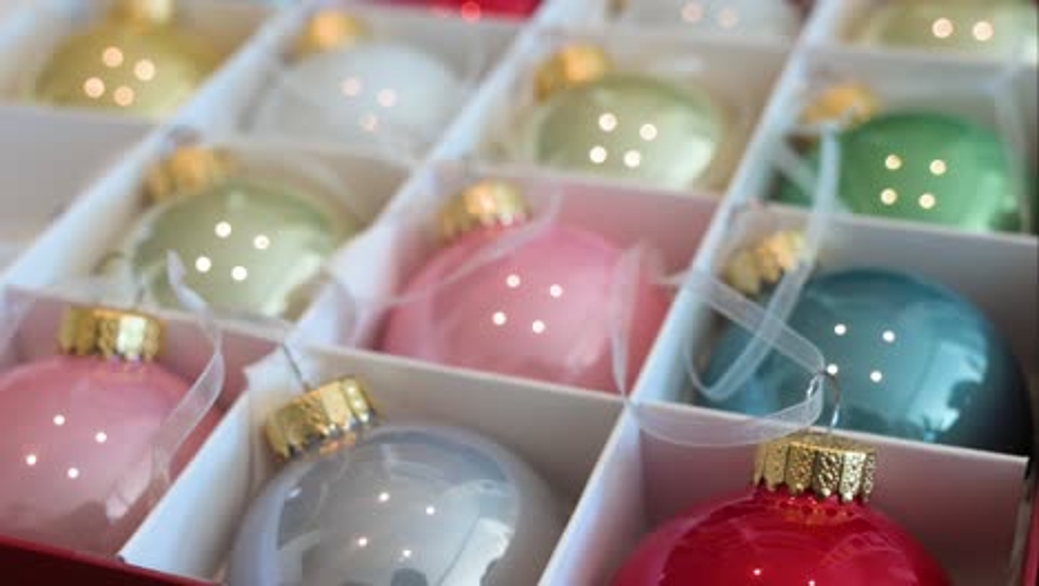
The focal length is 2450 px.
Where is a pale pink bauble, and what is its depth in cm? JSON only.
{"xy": [525, 309], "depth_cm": 50.8}
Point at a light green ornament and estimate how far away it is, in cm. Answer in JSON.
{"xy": [926, 172], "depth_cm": 53.8}
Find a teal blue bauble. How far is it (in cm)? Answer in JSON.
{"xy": [895, 362], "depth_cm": 48.3}
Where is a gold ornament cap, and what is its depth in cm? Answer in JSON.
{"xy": [818, 465], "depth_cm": 44.7}
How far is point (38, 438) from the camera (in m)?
0.478
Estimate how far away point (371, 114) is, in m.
0.596
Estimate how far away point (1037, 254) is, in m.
0.526
